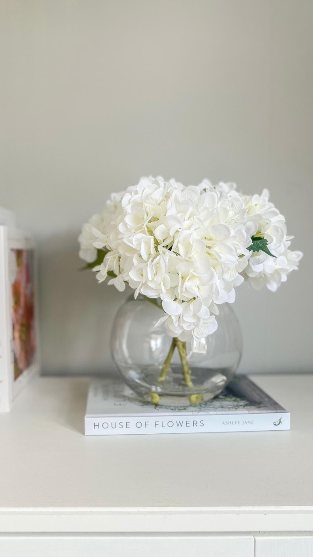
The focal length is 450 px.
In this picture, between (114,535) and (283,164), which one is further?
(283,164)

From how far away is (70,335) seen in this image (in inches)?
42.1

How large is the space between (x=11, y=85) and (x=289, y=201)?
70 centimetres

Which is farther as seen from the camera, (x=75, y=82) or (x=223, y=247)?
(x=75, y=82)

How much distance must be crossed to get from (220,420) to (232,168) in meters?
0.59

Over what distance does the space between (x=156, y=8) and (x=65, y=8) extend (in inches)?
8.0

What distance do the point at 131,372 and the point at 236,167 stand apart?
54cm

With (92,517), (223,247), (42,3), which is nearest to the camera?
(92,517)

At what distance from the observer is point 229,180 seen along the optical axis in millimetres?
1053

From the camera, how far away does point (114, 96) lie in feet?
3.35

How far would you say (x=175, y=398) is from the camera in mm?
788

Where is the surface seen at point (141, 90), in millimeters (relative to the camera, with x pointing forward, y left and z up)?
(1023, 35, 430)

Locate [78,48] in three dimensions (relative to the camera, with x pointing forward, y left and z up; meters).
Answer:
(1.01, 0.18, 0.52)

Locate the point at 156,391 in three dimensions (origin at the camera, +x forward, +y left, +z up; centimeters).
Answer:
(80, 0, -20)

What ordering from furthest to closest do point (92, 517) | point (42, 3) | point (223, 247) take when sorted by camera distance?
point (42, 3) > point (223, 247) > point (92, 517)

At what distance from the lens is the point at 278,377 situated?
41.3 inches

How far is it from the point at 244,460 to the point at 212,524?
0.13 metres

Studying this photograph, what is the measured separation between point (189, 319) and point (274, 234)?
0.68 feet

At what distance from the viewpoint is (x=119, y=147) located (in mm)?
1035

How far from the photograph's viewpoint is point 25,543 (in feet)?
1.74

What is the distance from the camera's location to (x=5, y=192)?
1038 millimetres

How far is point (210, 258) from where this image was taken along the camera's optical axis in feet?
2.00
